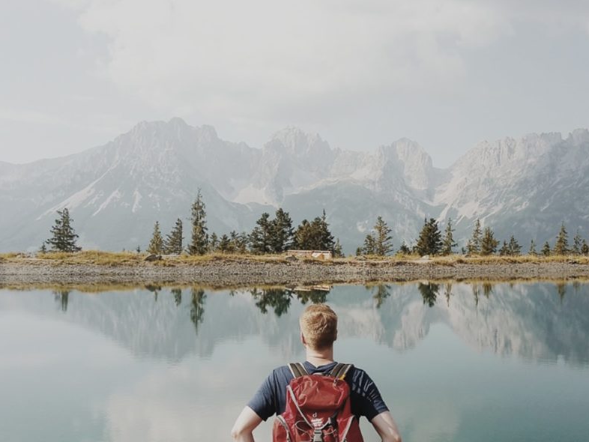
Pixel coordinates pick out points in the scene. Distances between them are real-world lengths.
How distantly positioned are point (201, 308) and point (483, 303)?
962 inches

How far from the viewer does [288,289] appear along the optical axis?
63.7m

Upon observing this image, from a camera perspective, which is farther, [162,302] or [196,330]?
[162,302]

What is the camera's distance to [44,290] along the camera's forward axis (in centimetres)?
6135

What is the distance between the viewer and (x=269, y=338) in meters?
31.1

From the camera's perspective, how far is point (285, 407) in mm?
4412

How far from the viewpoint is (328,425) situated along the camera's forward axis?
421cm

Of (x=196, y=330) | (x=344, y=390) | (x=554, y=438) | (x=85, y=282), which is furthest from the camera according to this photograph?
(x=85, y=282)

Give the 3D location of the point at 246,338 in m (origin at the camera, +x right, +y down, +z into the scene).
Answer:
(-2.66, 6.66, 31.14)

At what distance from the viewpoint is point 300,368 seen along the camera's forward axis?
4413 mm

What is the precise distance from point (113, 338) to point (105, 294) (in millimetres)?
24212

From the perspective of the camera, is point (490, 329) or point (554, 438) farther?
point (490, 329)

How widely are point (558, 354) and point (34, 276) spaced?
71.5 m

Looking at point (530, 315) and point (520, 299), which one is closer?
point (530, 315)

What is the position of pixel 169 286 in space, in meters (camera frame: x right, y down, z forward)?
(-14.80, 7.86, 66.53)

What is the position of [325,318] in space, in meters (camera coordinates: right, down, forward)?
(0.25, 0.78, 4.37)

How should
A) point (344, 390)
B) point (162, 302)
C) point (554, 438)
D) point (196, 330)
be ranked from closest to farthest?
point (344, 390) → point (554, 438) → point (196, 330) → point (162, 302)

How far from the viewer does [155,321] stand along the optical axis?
124ft

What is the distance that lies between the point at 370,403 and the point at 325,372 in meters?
0.45

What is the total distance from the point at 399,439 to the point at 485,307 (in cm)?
4380

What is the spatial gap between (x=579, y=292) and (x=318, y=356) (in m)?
61.7

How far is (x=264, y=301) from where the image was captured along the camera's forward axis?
1952 inches

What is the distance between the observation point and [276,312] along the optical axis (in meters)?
42.3
